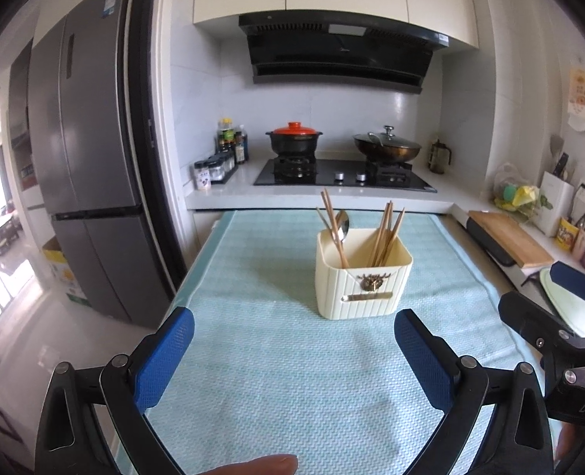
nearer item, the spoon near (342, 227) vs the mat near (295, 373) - the mat
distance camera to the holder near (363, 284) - 38 cm
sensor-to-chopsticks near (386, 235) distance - 46 cm
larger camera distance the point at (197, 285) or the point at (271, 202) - the point at (271, 202)
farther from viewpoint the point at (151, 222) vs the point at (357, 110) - the point at (357, 110)
